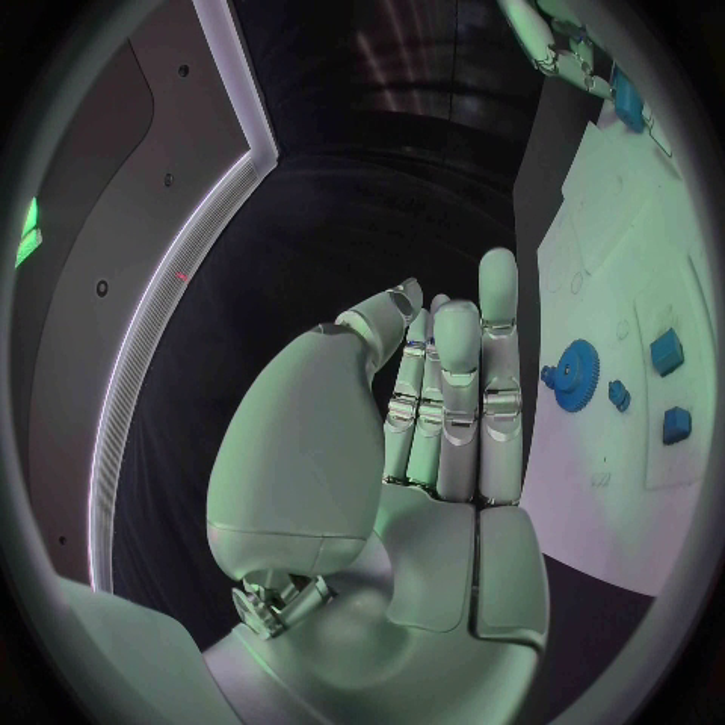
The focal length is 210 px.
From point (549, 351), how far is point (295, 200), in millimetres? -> 1279 millimetres
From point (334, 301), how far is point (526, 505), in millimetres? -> 737 millimetres
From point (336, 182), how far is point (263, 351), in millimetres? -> 874 millimetres
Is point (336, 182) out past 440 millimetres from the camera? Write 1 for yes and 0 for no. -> 1
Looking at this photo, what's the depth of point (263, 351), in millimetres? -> 743 millimetres
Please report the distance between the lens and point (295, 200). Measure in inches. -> 40 inches
